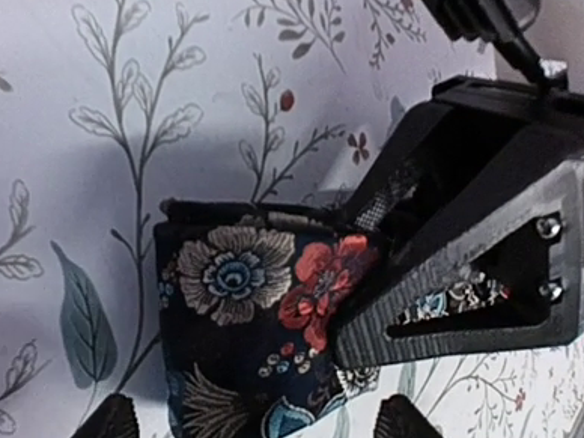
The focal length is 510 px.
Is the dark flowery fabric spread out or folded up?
The dark flowery fabric is folded up.
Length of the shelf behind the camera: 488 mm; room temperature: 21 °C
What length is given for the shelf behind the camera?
The shelf behind the camera is given as 488 mm long.
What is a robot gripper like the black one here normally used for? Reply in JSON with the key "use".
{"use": "gripping and moving objects"}
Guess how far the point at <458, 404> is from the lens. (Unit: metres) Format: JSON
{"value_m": 0.241}
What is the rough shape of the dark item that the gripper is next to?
Roughly square
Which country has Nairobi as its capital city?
Kenya
